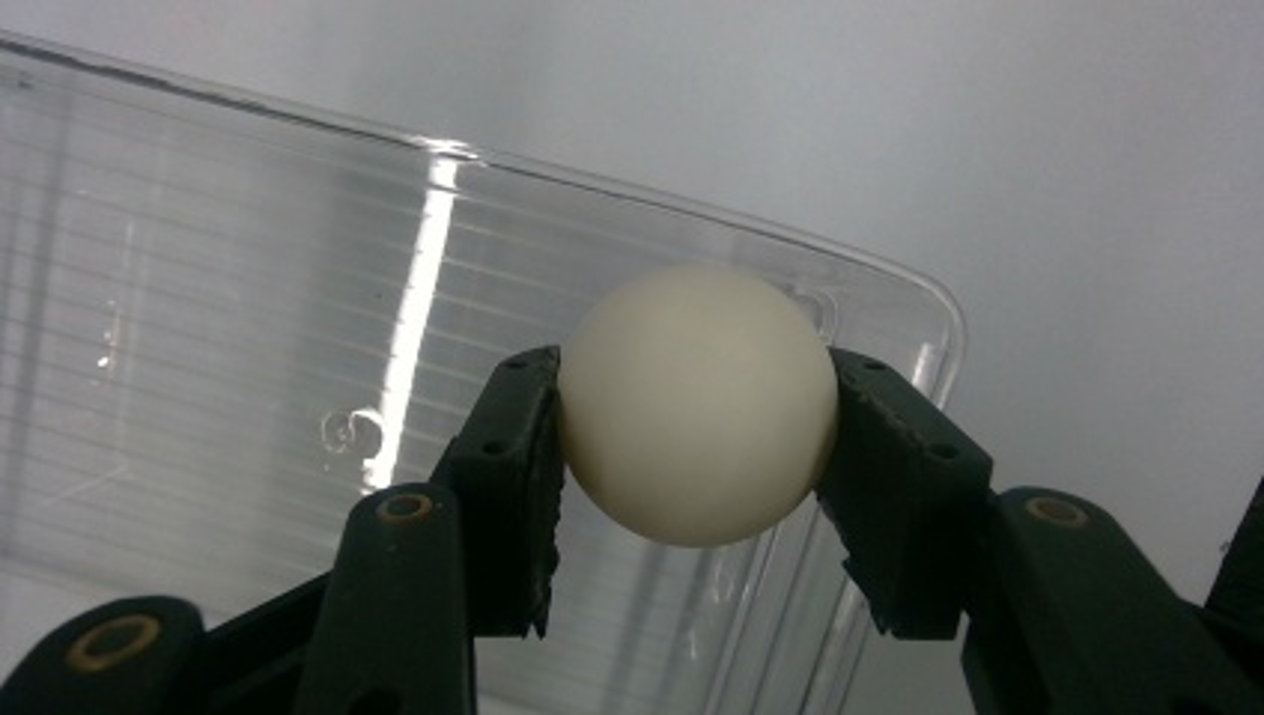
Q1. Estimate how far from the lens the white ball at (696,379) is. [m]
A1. about 0.083 meters

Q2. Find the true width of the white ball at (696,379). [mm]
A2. about 38 millimeters

